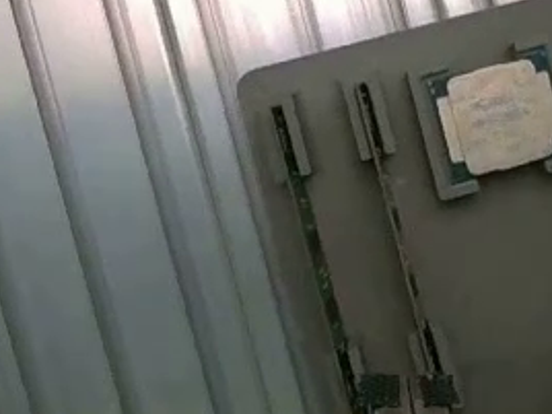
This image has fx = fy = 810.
Q1. What's the distance to the spot at pixel (1, 196) from the camera position?
A: 14.8 inches
B: 5.9 inches
C: 9.3 inches
D: 23.5 inches
A1. A

Q2. Guess how far the spot at pixel (359, 159) is from the lens.
A: 29.1 inches
B: 61.2 inches
C: 128.8 inches
D: 13.9 inches
A2. D

Q3. Camera-to-spot at pixel (21, 408) range?
A: 33.0 inches
B: 15.0 inches
A3. B

